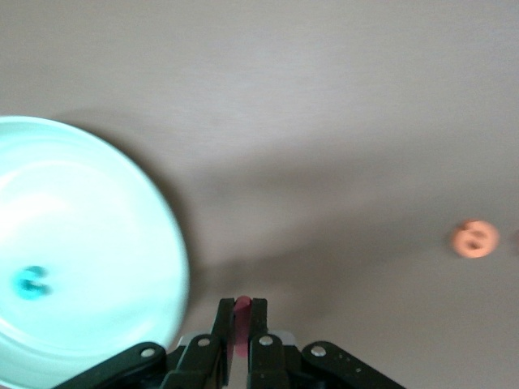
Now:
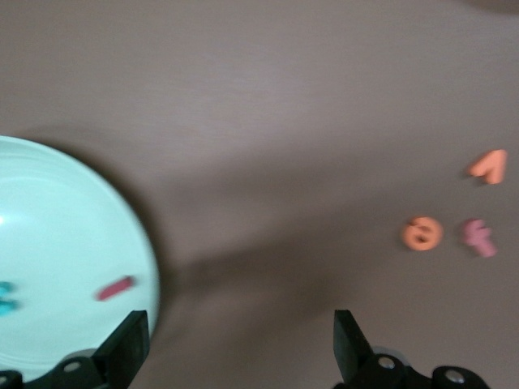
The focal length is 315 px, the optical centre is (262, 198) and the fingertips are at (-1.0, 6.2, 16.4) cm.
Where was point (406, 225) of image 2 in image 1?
[457, 229]
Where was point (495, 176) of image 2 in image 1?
out of view
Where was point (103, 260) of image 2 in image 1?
[134, 252]
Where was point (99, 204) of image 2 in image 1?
[131, 192]
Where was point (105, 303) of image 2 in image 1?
[135, 297]
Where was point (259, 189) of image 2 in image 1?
[297, 183]
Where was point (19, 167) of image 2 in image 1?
[53, 150]
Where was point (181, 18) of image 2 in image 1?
out of view
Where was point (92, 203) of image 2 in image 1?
[124, 190]
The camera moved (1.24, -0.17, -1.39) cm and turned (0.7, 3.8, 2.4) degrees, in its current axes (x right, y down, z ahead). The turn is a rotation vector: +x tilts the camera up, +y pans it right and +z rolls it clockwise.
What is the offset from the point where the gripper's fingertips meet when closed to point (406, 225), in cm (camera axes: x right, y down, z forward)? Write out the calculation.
Same point in image 1: (457, 229)
Lens distortion: small
With the camera's turn undone = (457, 229) rotated by (-0.7, -3.8, -2.4) degrees = (431, 224)
Parallax in x = 431 - 406 = 25 px
Pixels from centre = 431 - 262 = 169 px
Depth = (focal length * move right - pixels from centre * move ahead) / parallax = (315 * 1.24 - 169 * (-1.39)) / 25 = (390.6 - (-234.91)) / 25 = 625.51 / 25 = 25.0 cm
Right of the camera = (x - centre x) * depth / focal length = (406 - 262) * 25.0 / 315 = 11.4 cm
Down from the camera = (y - centre y) * depth / focal length = (225 - 198) * 25.0 / 315 = 2.1 cm
Offset = (right, down, depth) - fingertips = (11.4, 2.1, 25.0) - (-1.0, 6.2, 16.4) = (12.4, -4.1, 8.6) cm
Between the fingers? no
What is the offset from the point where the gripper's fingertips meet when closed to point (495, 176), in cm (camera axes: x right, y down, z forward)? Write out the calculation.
Same point in image 1: out of view, so can't triangulate
Estimated depth: about 23.5 cm
Right of the camera: about 17.6 cm
Down from the camera: about -1.6 cm
Offset = (right, down, depth) - fingertips = (17.6, -1.6, 23.5) - (-1.0, 6.2, 16.4) = (18.6, -7.8, 7.1) cm
Between the fingers? no
